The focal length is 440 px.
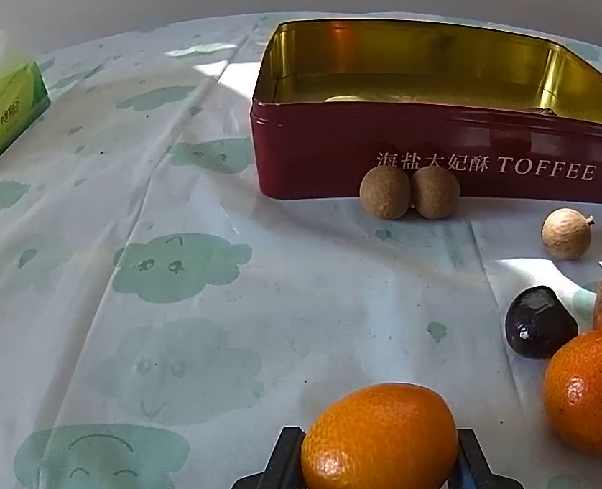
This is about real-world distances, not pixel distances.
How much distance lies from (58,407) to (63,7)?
79.1 centimetres

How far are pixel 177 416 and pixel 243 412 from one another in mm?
24

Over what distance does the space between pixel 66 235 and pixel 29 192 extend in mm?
80

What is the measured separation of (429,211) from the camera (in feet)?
0.643

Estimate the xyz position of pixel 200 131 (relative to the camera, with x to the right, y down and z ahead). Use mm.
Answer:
(-69, -77, 288)

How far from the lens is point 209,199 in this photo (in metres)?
0.226

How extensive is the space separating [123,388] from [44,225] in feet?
0.446

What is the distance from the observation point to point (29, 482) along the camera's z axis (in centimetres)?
12.0

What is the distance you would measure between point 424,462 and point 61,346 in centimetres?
15.2

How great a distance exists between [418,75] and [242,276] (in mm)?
251

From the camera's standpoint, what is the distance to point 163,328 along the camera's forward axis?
0.168 metres

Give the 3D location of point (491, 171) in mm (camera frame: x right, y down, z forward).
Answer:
(93, -39, 205)

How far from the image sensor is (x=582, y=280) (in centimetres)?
17.1

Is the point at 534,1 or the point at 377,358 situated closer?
the point at 377,358

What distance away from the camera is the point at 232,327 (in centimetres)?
16.5

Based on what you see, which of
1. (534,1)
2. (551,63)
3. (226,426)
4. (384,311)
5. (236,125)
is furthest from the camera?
(534,1)

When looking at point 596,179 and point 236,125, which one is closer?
point 596,179

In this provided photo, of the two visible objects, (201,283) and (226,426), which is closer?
(226,426)

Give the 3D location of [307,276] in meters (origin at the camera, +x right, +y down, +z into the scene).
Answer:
(0.003, 0.013, 0.182)

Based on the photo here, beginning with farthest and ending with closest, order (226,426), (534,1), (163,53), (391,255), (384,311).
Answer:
(534,1), (163,53), (391,255), (384,311), (226,426)

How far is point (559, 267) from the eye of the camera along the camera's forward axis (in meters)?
0.178

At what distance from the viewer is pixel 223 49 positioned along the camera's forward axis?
434mm

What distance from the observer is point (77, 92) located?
0.401 m
